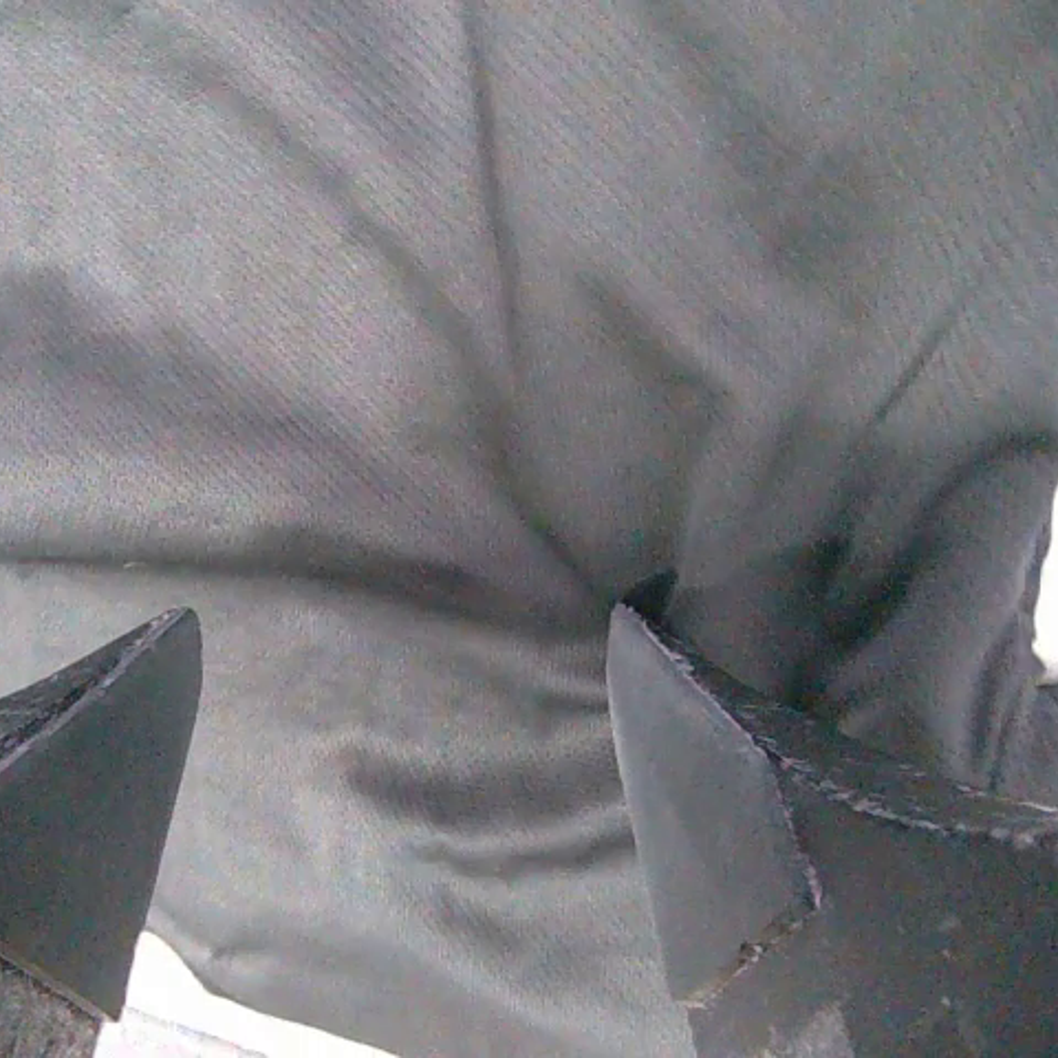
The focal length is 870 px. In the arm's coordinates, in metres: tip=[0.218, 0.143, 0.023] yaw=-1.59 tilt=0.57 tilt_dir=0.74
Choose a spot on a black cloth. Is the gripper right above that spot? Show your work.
Black cloth: at (366, 331)
Where the gripper would land: (435, 592)
Offset right in the image ≈ -0.014 m
Offset up in the image ≈ 0.047 m
Image right, in the arm's axes = (cos(yaw), sin(yaw)) = (cos(-1.59), sin(-1.59)) = (-0.019, -1.000)
Image up, in the arm's axes = (-sin(yaw), cos(yaw)) = (1.000, -0.019)
Move = offset right × image right + offset up × image up = -0.014 × (-0.019, -1.000) + 0.047 × (1.000, -0.019) = (0.047, 0.013) m
Target = tip + move = (0.218, 0.143) + (0.047, 0.013) = (0.265, 0.156) m
Length of the move = √(0.047² + 0.013²) = 0.049 m
Lined up (within 0.02 m)? 0.049 ≥ 0.02, so no
